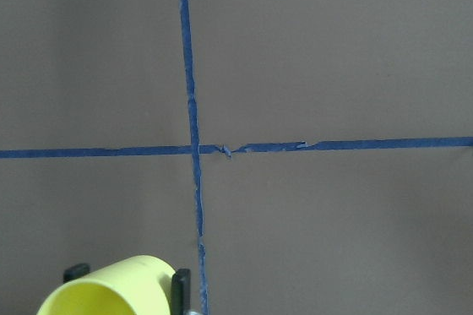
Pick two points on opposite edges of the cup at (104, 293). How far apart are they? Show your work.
Actual span ≈ 7.0 cm
Edges: (51, 293), (170, 293)
Span in the image = 170 − 51 = 119 px
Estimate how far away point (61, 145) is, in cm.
46.9
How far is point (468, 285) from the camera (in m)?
0.426
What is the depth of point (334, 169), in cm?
43.0
